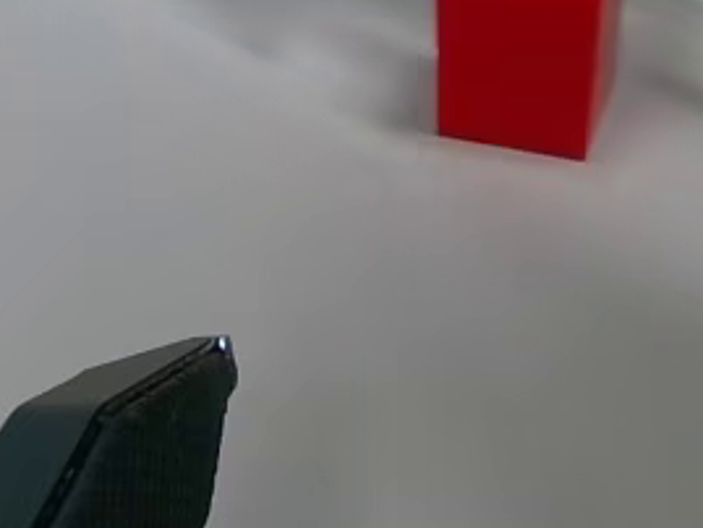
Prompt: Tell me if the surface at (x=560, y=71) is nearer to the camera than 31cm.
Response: Yes.

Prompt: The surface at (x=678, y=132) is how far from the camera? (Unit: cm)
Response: Roughly 20.4cm from the viewpoint.

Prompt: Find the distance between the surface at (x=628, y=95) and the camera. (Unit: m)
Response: It's about 0.215m away.

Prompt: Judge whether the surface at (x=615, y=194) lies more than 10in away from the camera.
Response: No.

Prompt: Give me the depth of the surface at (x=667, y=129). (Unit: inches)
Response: Approximately 8.1in.

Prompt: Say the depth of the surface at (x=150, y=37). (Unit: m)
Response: Around 0.240m.

